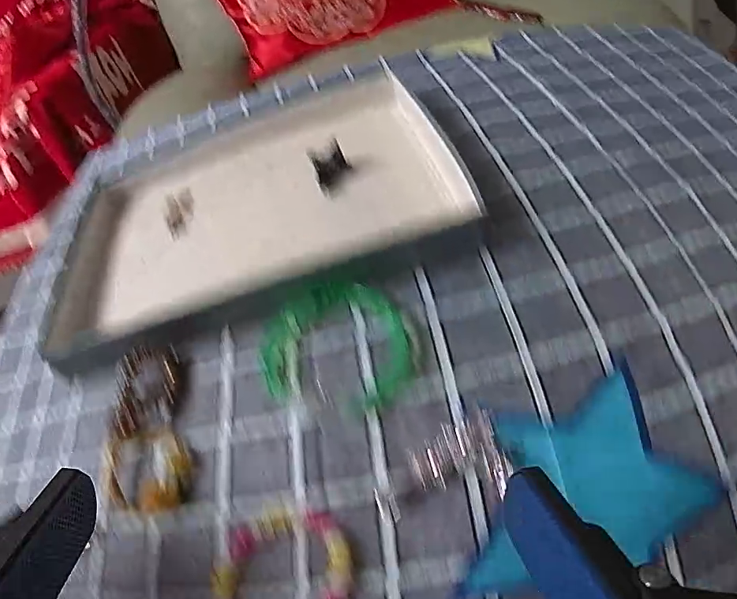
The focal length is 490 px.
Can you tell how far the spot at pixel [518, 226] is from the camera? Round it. The spot at pixel [518, 226] sits about 0.28 m away.
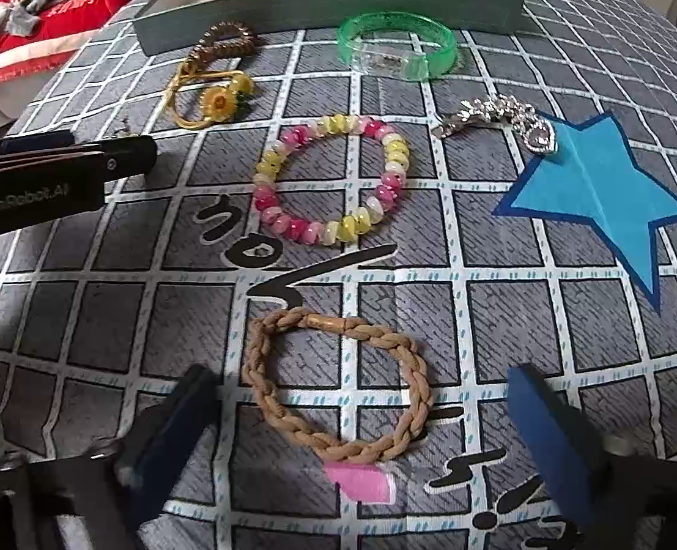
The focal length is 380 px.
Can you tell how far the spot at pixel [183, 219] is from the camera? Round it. The spot at pixel [183, 219] sits about 0.15 m away.
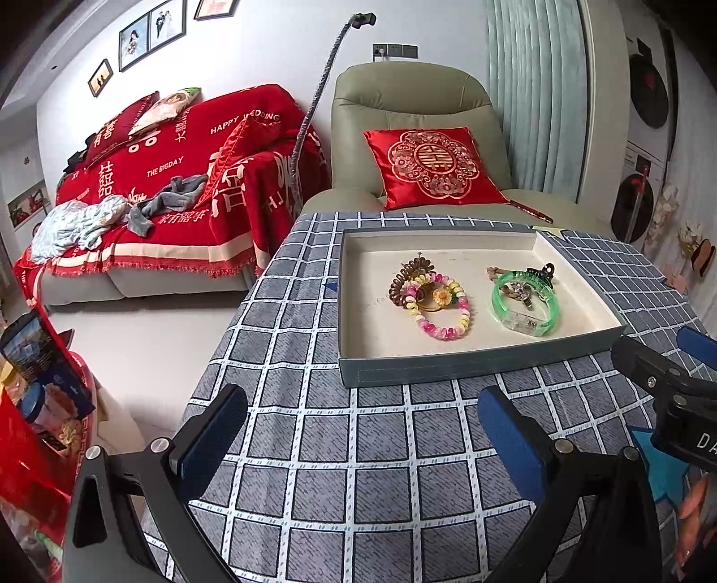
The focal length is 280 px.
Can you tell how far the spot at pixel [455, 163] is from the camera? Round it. The spot at pixel [455, 163] sits about 0.80 m away.
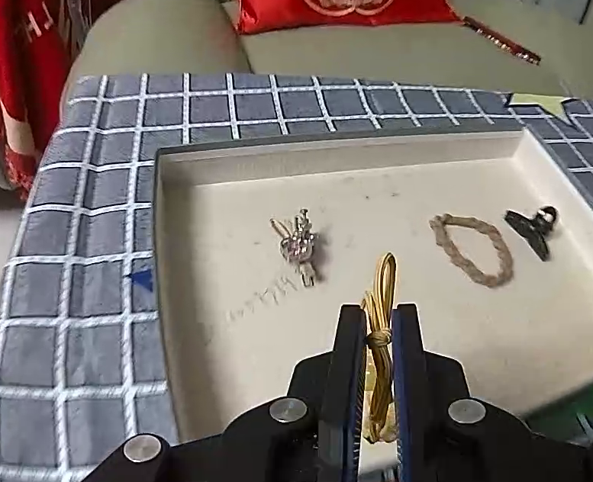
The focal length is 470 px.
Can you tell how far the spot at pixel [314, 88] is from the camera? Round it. The spot at pixel [314, 88] sits about 0.41 m away.
